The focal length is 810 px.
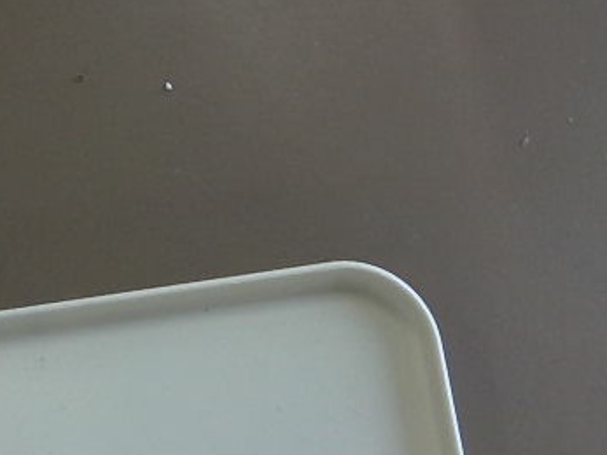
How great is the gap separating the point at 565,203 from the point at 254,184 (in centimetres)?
12.1

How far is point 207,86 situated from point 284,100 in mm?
32

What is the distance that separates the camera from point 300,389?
1.012 feet

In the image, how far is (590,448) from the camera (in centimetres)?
31.4

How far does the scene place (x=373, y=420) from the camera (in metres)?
0.308

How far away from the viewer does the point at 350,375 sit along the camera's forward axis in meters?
0.310

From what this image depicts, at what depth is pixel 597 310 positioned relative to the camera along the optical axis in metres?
0.322

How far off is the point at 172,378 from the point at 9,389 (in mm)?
63

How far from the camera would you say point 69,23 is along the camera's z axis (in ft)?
1.079

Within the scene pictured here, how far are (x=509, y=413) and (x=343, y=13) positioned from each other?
0.556 ft

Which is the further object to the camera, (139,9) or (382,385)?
(139,9)

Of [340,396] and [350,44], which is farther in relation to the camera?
[350,44]

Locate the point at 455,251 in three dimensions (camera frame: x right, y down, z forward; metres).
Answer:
(0.058, 0.009, 0.323)

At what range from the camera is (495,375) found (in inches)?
12.44

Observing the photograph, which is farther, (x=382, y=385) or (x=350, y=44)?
(x=350, y=44)

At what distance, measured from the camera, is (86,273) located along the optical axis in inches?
12.32

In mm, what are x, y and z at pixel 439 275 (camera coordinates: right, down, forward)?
(52, 18, 321)

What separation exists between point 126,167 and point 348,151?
89 millimetres

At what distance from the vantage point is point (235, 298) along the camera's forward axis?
311 mm

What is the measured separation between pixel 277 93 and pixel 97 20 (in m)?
0.082

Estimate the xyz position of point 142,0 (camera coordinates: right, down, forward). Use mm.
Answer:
(-67, -95, 332)
